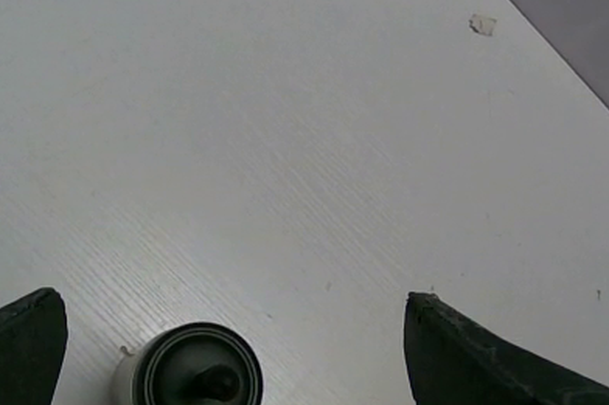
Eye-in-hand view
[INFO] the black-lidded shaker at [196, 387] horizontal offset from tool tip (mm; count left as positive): 22
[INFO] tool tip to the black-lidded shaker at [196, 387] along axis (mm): 44
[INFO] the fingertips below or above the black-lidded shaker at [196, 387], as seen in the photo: above
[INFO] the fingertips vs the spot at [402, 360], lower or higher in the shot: higher
